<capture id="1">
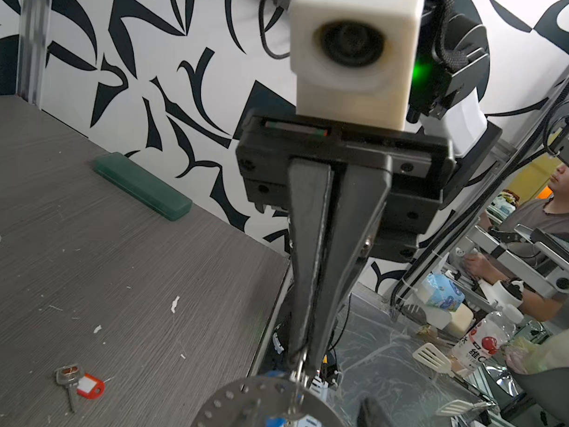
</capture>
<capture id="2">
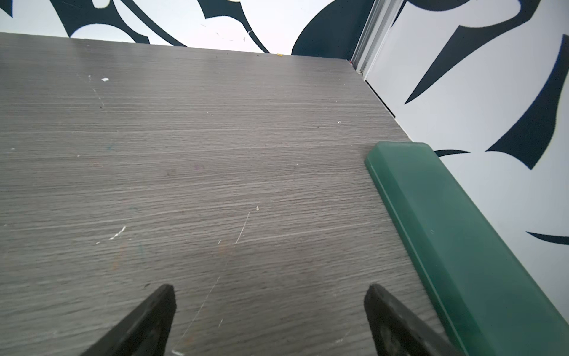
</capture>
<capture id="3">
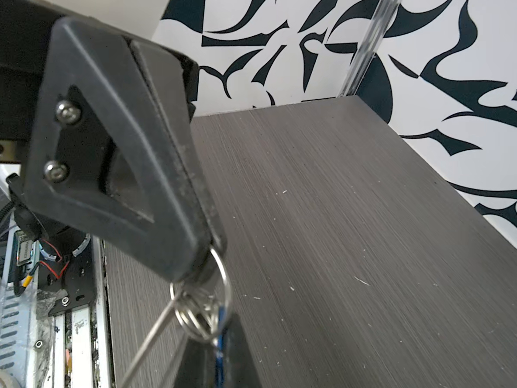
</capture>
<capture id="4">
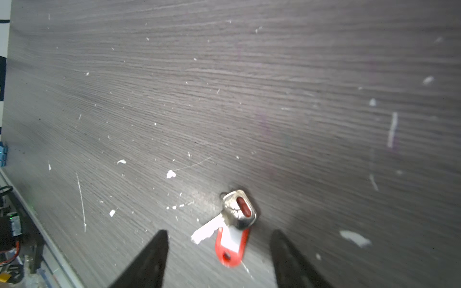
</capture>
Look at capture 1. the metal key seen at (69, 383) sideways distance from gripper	left 26.9 cm
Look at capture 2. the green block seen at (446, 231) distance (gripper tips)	16.0 cm
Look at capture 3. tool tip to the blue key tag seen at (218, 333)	1.6 cm
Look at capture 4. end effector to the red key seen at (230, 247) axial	1.4 cm
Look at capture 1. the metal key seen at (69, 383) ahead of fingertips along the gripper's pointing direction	19.0 cm
